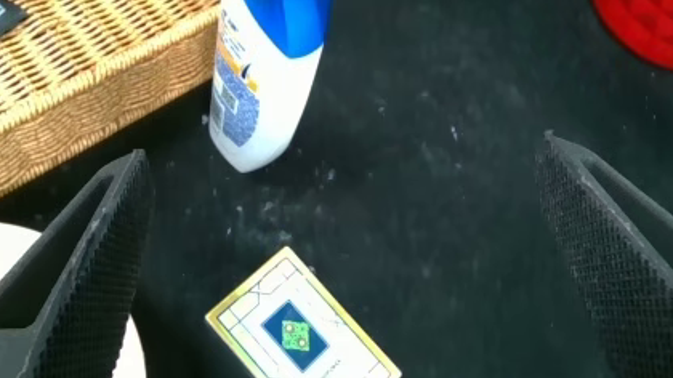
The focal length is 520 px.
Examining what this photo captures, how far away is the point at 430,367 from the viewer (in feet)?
1.031

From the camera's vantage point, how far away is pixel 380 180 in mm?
354

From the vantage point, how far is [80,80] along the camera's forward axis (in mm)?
251

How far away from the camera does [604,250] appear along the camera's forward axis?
0.099 meters

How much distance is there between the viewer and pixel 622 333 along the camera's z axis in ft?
0.311

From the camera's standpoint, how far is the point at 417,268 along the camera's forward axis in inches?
13.23

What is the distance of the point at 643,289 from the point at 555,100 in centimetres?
36.8

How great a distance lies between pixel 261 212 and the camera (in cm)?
32.3

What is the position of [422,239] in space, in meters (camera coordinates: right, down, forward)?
(0.056, 0.033, 0.345)

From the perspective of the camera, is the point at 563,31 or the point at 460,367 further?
the point at 563,31

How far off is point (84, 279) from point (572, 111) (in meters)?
0.419

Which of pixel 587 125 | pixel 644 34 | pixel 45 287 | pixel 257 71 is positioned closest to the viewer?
pixel 45 287

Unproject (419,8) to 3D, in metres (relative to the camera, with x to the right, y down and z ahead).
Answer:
(0.067, -0.147, 0.423)

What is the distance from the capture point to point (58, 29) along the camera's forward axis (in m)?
0.322

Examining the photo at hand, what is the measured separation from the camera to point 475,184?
372mm

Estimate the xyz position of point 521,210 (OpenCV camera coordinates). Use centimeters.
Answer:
(13.0, 1.5, 37.4)

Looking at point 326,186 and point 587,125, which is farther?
point 587,125

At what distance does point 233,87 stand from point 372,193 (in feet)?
0.427

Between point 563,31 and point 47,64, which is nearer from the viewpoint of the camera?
point 47,64

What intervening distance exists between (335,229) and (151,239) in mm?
113

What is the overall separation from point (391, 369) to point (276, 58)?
18.2 centimetres

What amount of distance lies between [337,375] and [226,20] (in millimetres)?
192

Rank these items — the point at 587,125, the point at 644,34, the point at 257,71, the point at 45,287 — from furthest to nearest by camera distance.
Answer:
1. the point at 644,34
2. the point at 587,125
3. the point at 257,71
4. the point at 45,287
